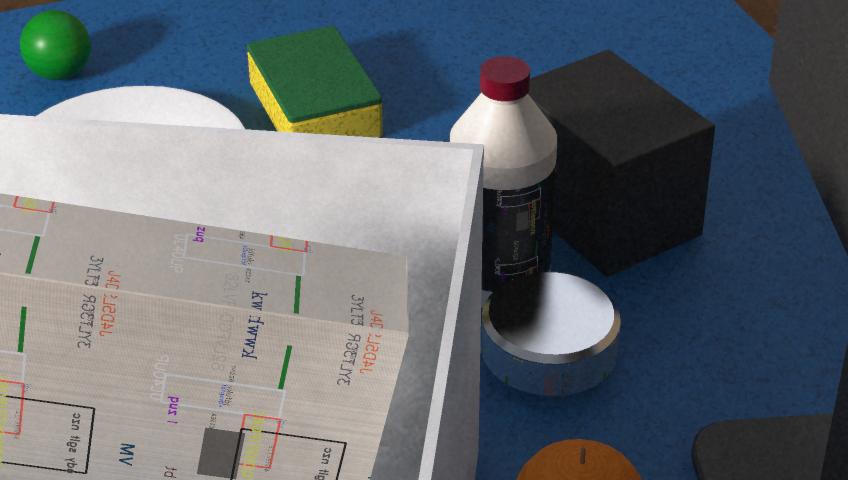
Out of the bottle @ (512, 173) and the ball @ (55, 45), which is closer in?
The bottle.
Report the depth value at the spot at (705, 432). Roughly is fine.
0.98 meters.
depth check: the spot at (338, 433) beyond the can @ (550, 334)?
No.
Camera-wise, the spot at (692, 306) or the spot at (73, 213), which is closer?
The spot at (73, 213).
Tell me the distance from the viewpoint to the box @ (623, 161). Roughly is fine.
1.05 meters.
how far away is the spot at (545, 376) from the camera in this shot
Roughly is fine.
1.00 meters.
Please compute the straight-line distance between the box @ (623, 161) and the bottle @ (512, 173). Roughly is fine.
0.08 meters.
